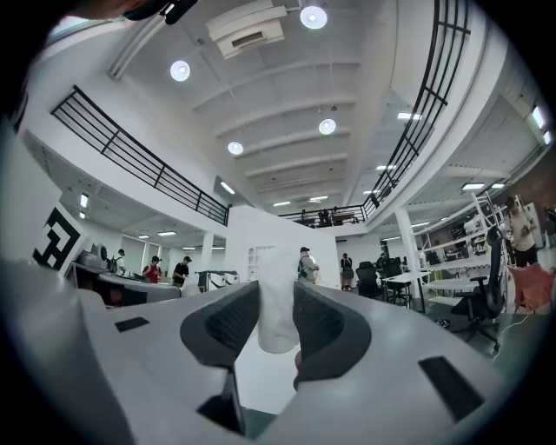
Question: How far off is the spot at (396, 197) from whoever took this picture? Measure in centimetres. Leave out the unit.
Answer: 268.5

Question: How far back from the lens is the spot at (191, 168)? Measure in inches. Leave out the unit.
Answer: 141.8

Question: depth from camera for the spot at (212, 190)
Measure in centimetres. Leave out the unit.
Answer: 455.0

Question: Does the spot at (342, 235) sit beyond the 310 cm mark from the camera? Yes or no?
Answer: Yes.

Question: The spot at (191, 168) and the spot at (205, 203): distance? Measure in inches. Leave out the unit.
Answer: 52.0

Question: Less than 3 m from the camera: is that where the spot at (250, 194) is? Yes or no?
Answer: No.

